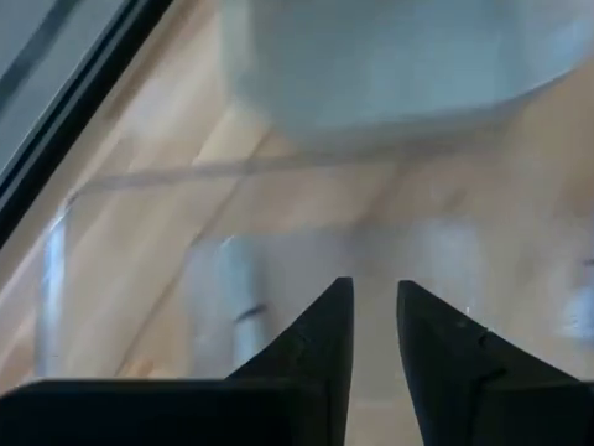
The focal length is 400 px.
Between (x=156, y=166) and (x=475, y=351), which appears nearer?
(x=475, y=351)

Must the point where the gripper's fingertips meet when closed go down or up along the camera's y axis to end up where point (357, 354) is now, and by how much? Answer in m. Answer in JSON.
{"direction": "down", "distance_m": 0.077}

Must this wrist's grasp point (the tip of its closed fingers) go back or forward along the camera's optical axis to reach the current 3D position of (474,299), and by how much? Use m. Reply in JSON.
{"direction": "forward", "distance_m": 0.178}

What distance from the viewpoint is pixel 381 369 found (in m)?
0.28

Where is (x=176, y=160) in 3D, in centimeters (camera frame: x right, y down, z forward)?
(-10.2, -5.3, 35.5)

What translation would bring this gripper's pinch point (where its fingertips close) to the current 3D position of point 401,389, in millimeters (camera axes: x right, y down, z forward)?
(54, 100, 173)

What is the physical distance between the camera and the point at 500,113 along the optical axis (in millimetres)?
302

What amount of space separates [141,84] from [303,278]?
22.8 cm

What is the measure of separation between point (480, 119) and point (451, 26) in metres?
0.08

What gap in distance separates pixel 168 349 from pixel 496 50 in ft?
1.14

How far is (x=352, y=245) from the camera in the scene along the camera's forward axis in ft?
1.01

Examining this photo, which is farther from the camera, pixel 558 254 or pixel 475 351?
pixel 558 254

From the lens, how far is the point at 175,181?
1.155 feet

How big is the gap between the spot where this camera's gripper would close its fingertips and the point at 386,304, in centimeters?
19.5

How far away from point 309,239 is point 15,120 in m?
0.29

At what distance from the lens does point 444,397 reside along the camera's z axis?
6.8 centimetres

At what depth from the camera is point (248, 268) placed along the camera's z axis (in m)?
0.32

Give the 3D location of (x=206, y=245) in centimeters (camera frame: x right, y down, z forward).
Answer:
(-7.3, 1.9, 33.6)

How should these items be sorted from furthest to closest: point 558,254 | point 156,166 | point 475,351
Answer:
1. point 156,166
2. point 558,254
3. point 475,351

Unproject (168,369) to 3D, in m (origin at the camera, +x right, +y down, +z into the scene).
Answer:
(-0.100, 0.116, 0.325)

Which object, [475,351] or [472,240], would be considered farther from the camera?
[472,240]

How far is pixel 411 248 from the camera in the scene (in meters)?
0.30

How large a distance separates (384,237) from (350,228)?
2.7 centimetres

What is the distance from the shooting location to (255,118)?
34.5 cm

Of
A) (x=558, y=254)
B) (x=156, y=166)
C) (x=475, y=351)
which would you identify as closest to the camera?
(x=475, y=351)

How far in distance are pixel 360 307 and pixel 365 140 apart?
0.436 ft

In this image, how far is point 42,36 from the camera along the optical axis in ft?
1.30
